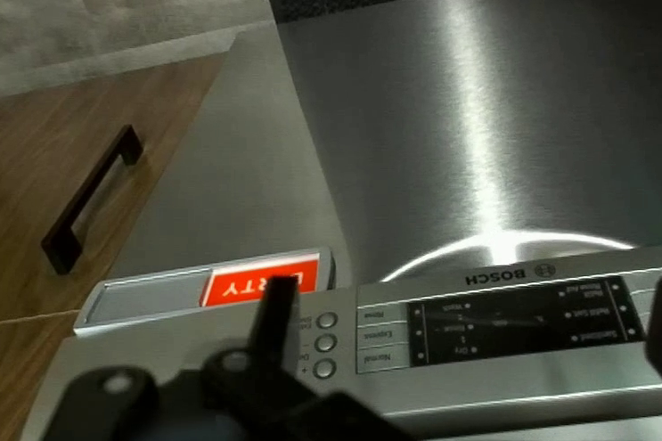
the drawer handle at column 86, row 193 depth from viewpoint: 60.4 centimeters.
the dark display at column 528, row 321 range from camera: 35.5 centimeters.
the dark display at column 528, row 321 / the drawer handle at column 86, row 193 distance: 43.0 centimeters.
